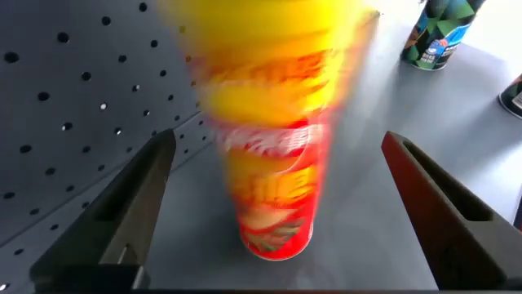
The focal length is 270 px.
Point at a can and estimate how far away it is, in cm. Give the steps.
Pixel: (449, 15)
Edge pixels: (420, 16), (461, 40)
Size in pixels = sqrt((461 - 420)^2 + (40 - 16)^2) = 48 px
Physical size: about 6.3 cm
Distance = focal length * physical size / size in pixels = 270 * 6.3 / 48 = 35.4 cm
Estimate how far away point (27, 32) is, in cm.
14.8
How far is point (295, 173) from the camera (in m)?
0.125
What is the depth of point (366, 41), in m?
0.453
